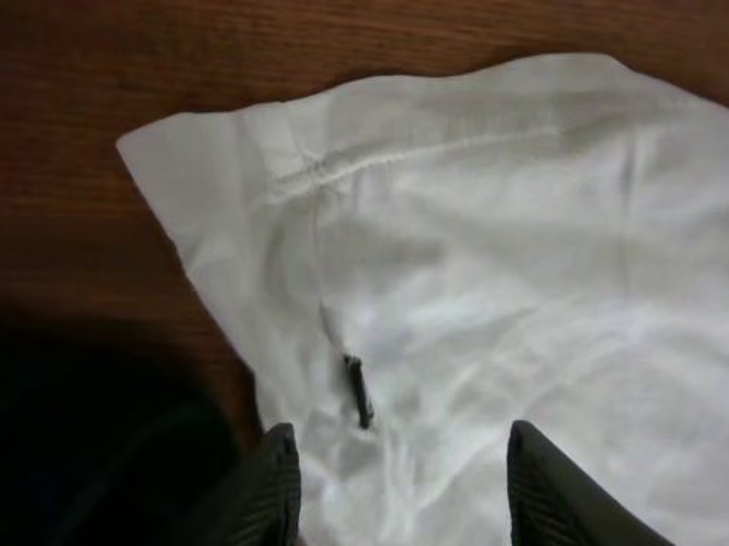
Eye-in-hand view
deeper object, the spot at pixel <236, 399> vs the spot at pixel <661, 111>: spot at pixel <236, 399>
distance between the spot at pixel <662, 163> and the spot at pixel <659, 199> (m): 0.01
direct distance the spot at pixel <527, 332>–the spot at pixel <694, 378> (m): 0.06
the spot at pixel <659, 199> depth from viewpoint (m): 0.12
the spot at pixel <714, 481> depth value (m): 0.14
